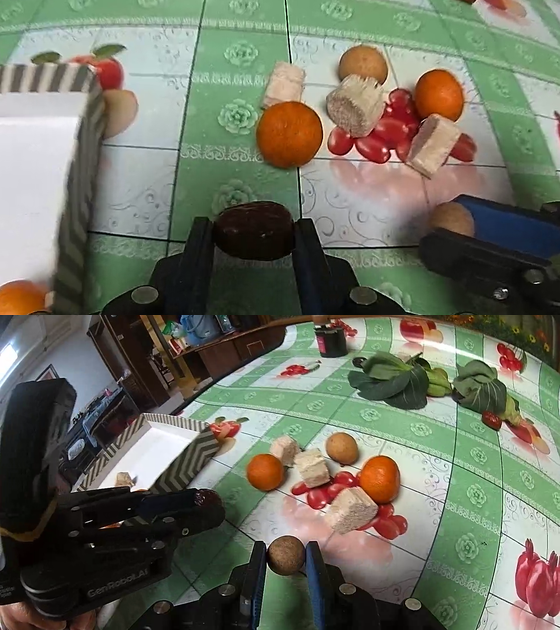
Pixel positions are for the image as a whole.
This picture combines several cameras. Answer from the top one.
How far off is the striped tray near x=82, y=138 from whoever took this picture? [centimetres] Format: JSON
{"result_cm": 13.5}
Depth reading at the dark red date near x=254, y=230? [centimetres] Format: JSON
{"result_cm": 11.2}
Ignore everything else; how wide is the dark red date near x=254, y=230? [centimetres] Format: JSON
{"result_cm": 2.7}
